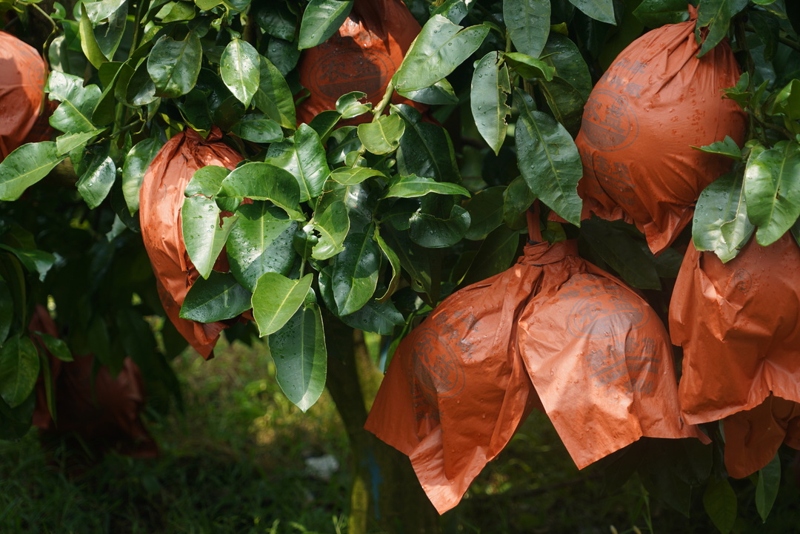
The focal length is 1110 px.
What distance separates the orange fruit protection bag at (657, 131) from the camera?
Roughly 1102 mm from the viewpoint.
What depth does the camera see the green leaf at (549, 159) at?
Approximately 1147 mm.
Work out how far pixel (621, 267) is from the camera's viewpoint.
Estimated at 1262 mm.
